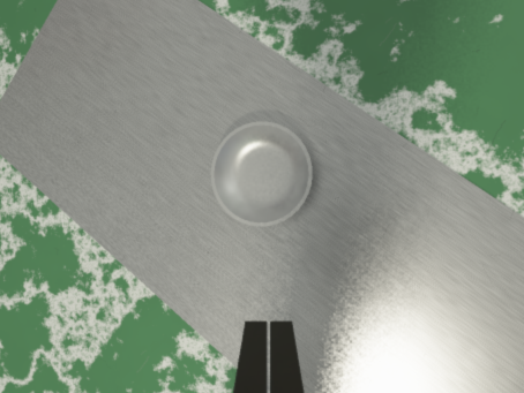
Query: Fingertips to the bowl near column 261, row 173: how far?
Result: 0.219 metres from the fingertips.
Query: Robot hand: nearer to pixel column 31, row 184 or to pixel column 207, row 45?
Result: I'd say pixel column 207, row 45.
